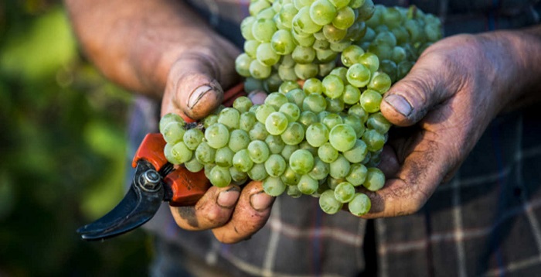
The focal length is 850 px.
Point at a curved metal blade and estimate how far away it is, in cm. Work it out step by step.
Pixel: (125, 214)
Edge pixels: (83, 238), (163, 192)
Span in pixels = sqrt((163 - 83)**2 + (238 - 192)**2) = 92 px
True span ~ 5.7 cm
Distance from the camera = focal length * true span / span in pixels = 850 * 5.7 / 92 = 52.7 cm
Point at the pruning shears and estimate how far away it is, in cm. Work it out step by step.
Pixel: (153, 187)
Edge pixels: (86, 240), (244, 94)
Span in pixels = sqrt((244 - 86)**2 + (240 - 94)**2) = 215 px
True span ~ 13.5 cm
Distance from the camera = focal length * true span / span in pixels = 850 * 13.5 / 215 = 53.4 cm
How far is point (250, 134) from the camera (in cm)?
53.1
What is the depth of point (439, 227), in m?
0.69
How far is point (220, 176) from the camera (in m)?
0.53
